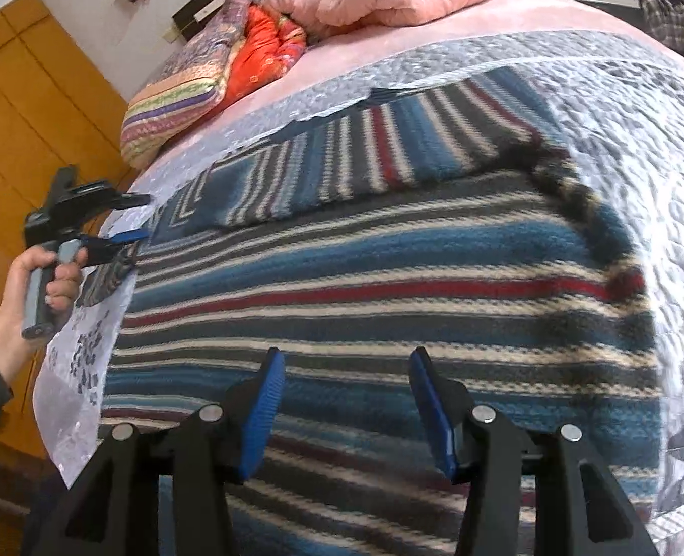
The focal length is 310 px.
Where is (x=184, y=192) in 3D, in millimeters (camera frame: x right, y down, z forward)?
(-256, -139, 443)

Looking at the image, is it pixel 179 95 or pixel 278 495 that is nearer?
pixel 278 495

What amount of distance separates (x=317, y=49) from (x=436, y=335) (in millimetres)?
939

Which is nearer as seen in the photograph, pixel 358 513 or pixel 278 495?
pixel 358 513

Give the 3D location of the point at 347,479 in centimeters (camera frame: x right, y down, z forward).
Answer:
(0.3, 10.5, 13.7)

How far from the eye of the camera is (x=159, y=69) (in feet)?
2.204

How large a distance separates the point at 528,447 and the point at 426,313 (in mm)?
109

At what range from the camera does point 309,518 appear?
0.424 ft

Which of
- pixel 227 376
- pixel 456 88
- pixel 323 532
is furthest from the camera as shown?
pixel 456 88

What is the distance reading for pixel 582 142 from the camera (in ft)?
0.604

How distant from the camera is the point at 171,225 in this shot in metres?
0.387

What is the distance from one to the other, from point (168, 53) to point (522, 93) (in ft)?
7.442

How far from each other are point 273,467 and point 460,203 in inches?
8.21

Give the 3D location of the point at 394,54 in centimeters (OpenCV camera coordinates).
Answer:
(9.2, -40.5, 44.7)

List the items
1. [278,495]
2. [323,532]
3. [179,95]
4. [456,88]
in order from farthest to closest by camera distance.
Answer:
[179,95], [456,88], [278,495], [323,532]

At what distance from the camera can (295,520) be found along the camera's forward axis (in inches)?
5.14

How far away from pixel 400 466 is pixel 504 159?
0.662ft

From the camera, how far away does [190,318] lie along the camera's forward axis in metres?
0.269

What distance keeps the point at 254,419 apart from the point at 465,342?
114 mm

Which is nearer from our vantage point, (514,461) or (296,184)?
(514,461)

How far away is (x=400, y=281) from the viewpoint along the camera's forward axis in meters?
0.188

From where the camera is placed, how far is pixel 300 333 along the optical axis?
203 mm

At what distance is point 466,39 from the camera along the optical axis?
375 mm
